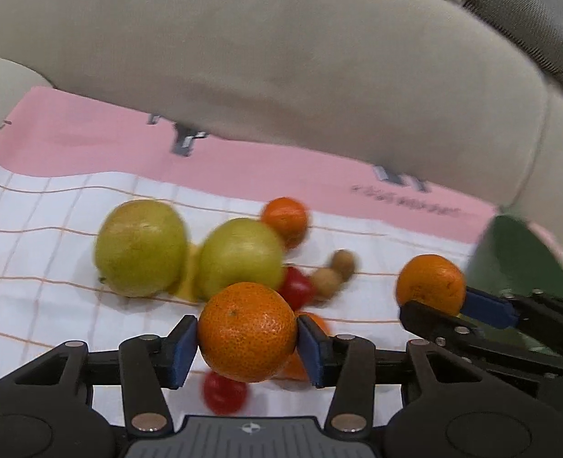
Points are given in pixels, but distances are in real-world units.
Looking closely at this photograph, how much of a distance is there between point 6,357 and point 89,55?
1.181ft

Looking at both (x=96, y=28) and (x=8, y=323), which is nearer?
(x=8, y=323)

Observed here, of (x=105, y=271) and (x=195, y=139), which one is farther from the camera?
(x=195, y=139)

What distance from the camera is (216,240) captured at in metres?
0.212

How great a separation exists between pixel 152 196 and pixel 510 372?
0.943 feet

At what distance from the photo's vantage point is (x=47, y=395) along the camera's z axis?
5.6 centimetres

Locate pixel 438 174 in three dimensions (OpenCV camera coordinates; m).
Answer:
(0.236, -0.083, 0.467)

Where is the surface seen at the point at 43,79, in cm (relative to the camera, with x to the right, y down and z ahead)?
(-31.3, -20.6, 33.9)

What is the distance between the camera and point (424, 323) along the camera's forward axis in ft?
0.546

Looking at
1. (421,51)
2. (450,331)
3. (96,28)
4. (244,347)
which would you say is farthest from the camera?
(421,51)

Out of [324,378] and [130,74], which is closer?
[324,378]

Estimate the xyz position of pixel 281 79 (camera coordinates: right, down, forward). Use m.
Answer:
(0.003, -0.180, 0.383)

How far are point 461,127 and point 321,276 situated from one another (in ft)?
1.149

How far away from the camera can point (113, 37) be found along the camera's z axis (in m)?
0.331

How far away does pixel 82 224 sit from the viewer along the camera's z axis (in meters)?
0.241

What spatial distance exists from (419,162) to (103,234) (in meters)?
0.419

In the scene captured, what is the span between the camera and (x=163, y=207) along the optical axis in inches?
8.52

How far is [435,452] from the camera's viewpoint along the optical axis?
0.048 meters

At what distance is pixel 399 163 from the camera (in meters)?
0.453

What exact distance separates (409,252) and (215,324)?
264 millimetres

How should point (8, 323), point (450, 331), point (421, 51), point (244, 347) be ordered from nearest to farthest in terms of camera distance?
point (244, 347) < point (450, 331) < point (8, 323) < point (421, 51)

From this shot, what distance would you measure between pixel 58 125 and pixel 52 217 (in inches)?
5.49

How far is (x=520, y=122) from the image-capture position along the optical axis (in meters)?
0.441
